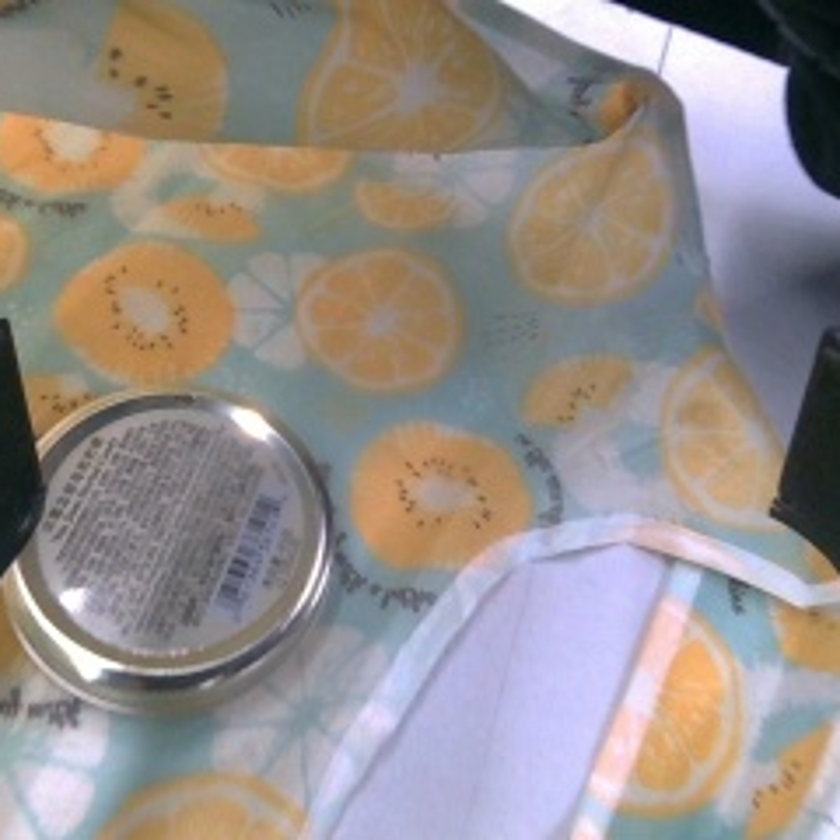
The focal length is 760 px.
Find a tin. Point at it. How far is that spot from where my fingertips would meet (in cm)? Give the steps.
Where the fingertips would meet: at (390, 387), depth ~ 10.8 cm
Tin: at (169, 575), depth ~ 15.2 cm
Forward = object depth - fingertip depth = 15.2 - 10.8 = 4.4 cm
Right of the fingertips ~ -4.2 cm
Down from the fingertips ~ 3.6 cm
Straight-line distance = sqrt(forward**2 + right**2 + down**2) = sqrt(4.4**2 + (-4.2)**2 + 3.6**2) = 7.1 cm
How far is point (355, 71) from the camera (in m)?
0.13
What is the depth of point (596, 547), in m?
0.20
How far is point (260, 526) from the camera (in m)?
0.16
